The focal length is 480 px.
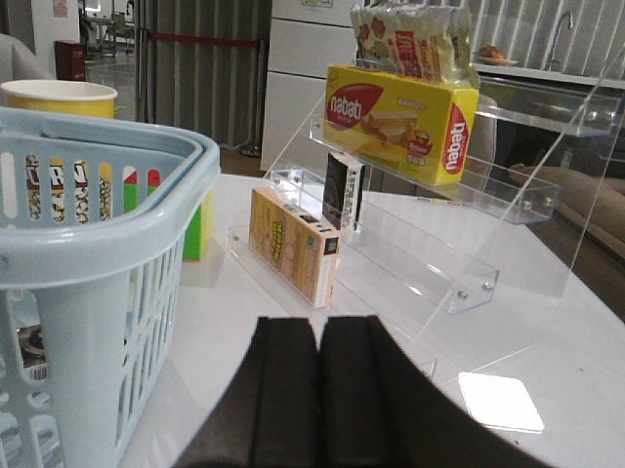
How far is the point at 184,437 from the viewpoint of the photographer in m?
0.336

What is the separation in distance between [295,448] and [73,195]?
372 mm

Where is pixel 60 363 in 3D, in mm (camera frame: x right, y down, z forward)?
(-115, 65, 224)

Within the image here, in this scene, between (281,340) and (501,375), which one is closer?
(281,340)

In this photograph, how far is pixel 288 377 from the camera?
0.291ft

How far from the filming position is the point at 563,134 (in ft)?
1.245

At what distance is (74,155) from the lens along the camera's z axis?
37.9 centimetres

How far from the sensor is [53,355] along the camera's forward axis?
0.722 ft

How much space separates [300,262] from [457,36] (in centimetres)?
27.5

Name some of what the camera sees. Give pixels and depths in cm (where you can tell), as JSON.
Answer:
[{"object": "yellow Nabati box", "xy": [400, 117], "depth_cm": 48.4}, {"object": "acrylic rack", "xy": [430, 264]}, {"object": "small tan box", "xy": [291, 245], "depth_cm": 51.8}]

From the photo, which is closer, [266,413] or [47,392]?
[266,413]

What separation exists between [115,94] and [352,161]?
28.7cm

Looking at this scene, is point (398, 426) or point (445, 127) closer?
point (398, 426)

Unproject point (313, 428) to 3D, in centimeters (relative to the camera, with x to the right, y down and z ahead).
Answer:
(0.1, 3.3, 7.7)

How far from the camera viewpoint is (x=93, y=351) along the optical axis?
229 mm

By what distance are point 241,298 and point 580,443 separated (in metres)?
0.325

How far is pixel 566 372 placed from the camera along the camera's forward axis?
1.493 feet

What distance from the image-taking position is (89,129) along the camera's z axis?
1.231ft
